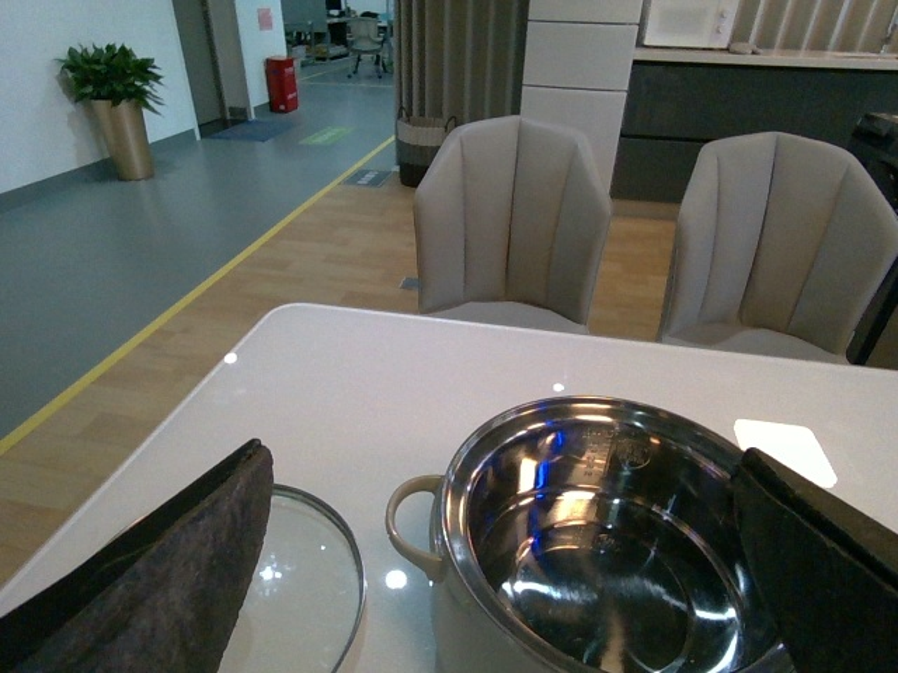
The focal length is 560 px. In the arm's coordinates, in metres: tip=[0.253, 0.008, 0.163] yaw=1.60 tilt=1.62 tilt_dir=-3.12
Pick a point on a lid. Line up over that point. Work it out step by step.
Lid: pixel (303, 588)
Going straight down, the gripper lands: below the image
Offset right in the image ≈ -0.117 m
Offset up in the image ≈ 0.240 m
Image right, in the arm's axes = (cos(yaw), sin(yaw)) = (cos(1.60), sin(1.60)) = (-0.029, 1.000)
Image up, in the arm's axes = (-sin(yaw), cos(yaw)) = (-1.000, -0.029)
Move = offset right × image right + offset up × image up = -0.117 × (-0.029, 1.000) + 0.240 × (-1.000, -0.029) = (-0.237, -0.124) m
New position = tip + move = (0.253, 0.008) + (-0.237, -0.124) = (0.016, -0.116) m
Distance to move = √((-0.237)² + (-0.124)²) = 0.267 m
Lined up before moving (within 0.02 m)? 0.267 ≥ 0.02, so no
